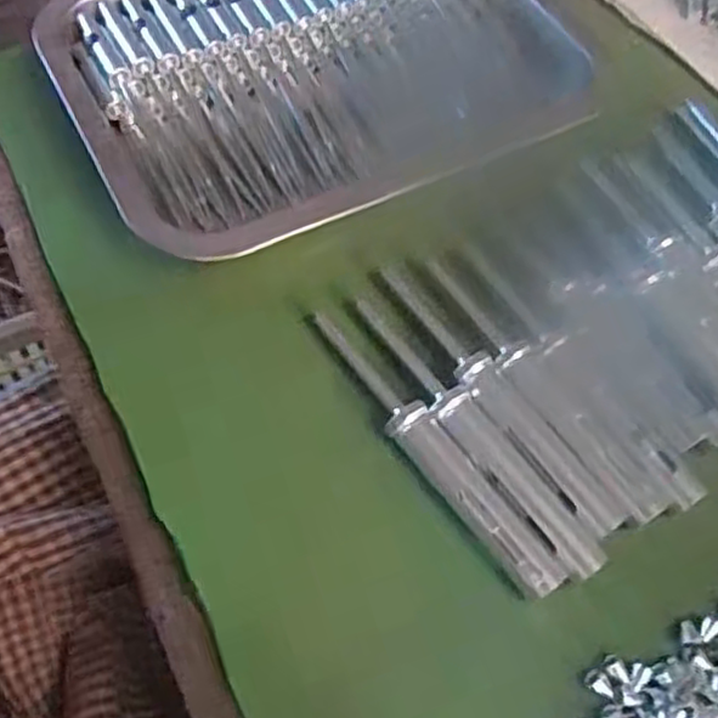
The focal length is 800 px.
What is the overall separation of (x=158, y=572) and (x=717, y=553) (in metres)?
0.223

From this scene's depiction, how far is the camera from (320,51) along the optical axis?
0.429 metres

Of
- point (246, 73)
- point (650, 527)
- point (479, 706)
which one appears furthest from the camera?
point (246, 73)

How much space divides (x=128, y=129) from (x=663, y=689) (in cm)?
33.8

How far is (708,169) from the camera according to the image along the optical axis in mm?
392

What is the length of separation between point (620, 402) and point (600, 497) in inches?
1.64

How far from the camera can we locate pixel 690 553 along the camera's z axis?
33.2 centimetres

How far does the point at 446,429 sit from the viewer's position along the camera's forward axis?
328 mm

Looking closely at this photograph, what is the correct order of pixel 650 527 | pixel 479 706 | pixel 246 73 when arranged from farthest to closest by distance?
pixel 246 73, pixel 650 527, pixel 479 706

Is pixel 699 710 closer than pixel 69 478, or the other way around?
pixel 699 710

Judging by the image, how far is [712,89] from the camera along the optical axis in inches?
17.80

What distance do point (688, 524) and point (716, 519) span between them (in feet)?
0.039

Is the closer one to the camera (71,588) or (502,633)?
(502,633)

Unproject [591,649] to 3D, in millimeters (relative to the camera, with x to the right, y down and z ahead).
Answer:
(87, 109, 310)

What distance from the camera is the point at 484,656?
0.307 metres

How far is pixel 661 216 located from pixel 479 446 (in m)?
0.143

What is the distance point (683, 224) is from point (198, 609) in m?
0.271

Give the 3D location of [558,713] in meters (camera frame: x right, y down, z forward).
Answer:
(0.071, 0.129, 0.298)

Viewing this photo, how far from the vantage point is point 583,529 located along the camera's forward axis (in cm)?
31.9

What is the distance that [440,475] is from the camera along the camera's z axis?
31.9 cm

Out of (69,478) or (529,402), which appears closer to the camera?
(529,402)

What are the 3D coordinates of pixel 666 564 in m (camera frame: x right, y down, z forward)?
(0.122, 0.082, 0.329)

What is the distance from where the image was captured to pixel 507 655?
30.8 cm
